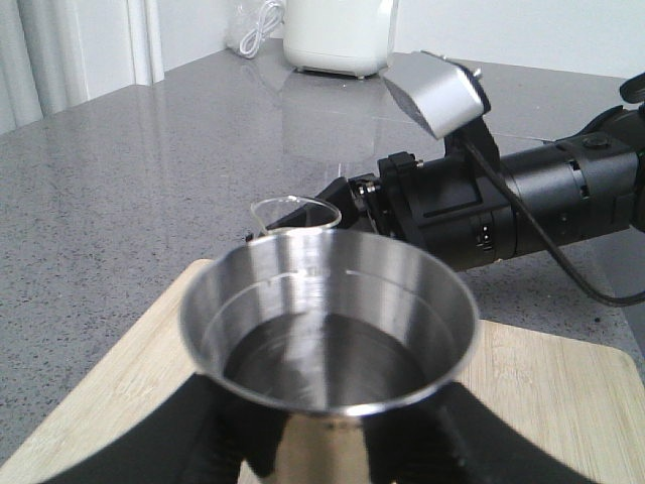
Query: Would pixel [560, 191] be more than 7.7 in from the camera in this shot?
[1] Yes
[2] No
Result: 1
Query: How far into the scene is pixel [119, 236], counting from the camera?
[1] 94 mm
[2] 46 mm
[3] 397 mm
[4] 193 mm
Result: 3
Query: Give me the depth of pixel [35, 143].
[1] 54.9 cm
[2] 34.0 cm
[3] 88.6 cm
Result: 1
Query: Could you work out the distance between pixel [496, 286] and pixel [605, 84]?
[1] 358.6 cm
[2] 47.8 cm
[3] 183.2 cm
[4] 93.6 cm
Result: 4
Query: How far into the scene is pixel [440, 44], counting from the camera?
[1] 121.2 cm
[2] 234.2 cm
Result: 1
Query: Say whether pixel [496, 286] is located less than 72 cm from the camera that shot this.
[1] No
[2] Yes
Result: 2
